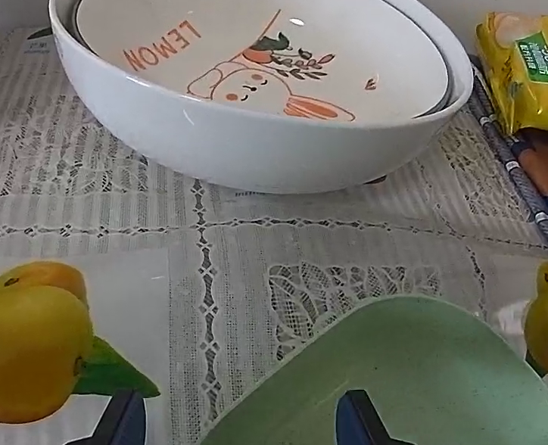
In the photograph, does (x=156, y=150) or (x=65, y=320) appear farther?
(x=156, y=150)

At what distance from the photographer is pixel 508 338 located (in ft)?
0.636

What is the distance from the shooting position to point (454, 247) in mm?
216

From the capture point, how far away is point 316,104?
9.68 inches

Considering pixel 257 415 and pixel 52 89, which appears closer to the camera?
pixel 257 415

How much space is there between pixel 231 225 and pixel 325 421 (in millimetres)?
87

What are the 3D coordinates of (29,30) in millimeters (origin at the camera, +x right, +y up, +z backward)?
(-163, 138, -269)

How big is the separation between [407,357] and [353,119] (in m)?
0.132

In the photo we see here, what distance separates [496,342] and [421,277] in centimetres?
5.1

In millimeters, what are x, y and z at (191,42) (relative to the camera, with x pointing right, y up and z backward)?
(-47, 107, -258)

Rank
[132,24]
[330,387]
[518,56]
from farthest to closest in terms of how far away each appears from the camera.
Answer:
[518,56] → [132,24] → [330,387]

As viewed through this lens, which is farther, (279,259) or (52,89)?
(52,89)

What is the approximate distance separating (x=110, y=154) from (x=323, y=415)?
0.489 feet

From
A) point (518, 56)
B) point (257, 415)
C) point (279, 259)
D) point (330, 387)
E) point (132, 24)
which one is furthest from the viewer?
point (518, 56)

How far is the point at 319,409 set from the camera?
147mm

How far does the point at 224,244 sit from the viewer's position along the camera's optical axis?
0.609 ft

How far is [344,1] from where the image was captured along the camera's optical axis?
26.3 cm

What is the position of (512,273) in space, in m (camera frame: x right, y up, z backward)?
(0.122, -0.022, -0.214)

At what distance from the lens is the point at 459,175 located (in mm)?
262

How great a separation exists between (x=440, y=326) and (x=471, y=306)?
1.93 inches

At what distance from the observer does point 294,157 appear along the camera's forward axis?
0.525 ft

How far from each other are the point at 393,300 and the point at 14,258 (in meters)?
0.143

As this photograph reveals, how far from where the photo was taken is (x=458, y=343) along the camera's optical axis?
0.159 metres
